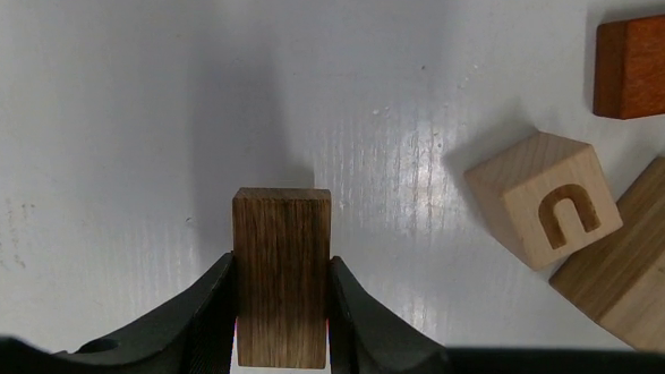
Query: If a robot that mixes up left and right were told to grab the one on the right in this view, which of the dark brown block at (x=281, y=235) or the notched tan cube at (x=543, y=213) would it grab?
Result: The dark brown block
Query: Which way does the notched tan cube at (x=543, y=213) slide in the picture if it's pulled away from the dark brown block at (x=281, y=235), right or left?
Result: Right
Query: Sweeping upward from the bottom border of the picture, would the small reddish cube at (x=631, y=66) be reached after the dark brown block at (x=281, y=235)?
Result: Yes
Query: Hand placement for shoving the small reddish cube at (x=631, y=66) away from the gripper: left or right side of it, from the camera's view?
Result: Left
